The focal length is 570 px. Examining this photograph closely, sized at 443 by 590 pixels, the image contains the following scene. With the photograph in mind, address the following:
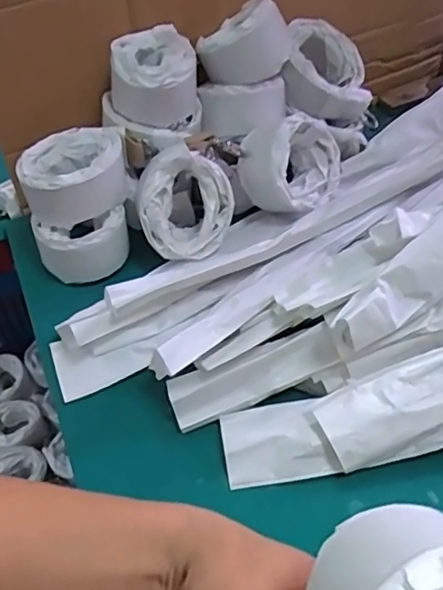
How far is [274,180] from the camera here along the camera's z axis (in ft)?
1.694

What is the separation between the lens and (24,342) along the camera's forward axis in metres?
1.122

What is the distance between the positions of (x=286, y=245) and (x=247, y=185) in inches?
3.66

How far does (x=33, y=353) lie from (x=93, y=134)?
2.120ft

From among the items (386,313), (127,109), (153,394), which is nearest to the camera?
(386,313)

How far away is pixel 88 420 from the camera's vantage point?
0.457 m

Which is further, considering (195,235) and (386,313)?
(195,235)

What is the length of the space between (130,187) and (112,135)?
0.055 m

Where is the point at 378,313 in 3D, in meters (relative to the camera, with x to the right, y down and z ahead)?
(0.110, 0.012, 0.412)

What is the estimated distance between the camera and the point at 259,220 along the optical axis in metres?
0.582

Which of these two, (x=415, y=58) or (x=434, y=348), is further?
(x=415, y=58)

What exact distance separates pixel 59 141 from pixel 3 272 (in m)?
0.588

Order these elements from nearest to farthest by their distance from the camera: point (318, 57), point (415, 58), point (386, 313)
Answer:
1. point (386, 313)
2. point (318, 57)
3. point (415, 58)

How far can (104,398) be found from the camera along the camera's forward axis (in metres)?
0.463

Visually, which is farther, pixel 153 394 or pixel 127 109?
pixel 127 109

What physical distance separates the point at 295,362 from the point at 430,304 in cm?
10.9

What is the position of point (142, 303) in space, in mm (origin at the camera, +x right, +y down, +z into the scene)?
(-64, 6, 464)

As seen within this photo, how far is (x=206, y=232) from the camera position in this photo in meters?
0.526

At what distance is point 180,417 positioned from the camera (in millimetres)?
442

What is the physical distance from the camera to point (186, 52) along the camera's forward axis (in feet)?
1.674

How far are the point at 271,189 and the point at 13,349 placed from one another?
787 millimetres

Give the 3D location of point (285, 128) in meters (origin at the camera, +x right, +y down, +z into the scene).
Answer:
(0.058, -0.152, 0.515)

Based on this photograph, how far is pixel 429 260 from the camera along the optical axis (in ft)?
1.405
